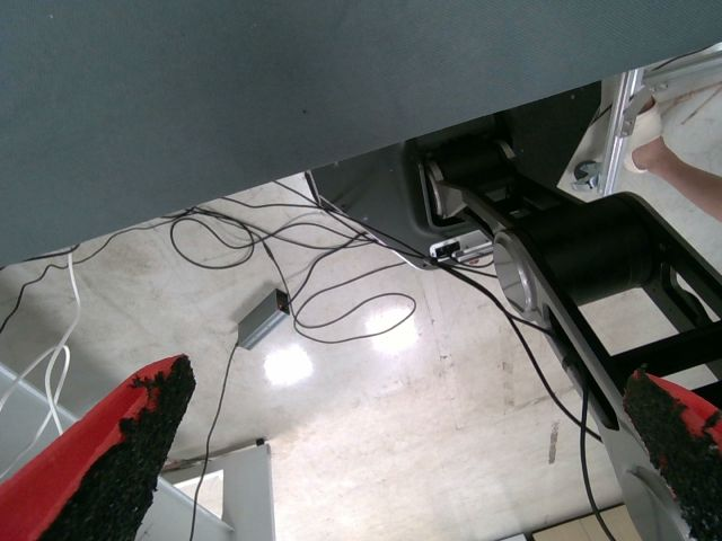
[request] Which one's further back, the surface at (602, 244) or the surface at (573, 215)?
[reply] the surface at (602, 244)
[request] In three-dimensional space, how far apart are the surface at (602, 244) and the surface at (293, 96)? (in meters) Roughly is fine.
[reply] 0.27 m
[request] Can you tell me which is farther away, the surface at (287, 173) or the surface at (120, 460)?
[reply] the surface at (287, 173)
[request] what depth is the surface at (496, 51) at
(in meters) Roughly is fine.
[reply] 0.21 m
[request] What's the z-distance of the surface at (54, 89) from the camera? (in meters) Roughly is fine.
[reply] 0.18 m
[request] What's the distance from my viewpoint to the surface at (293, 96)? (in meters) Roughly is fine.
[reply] 0.21 m
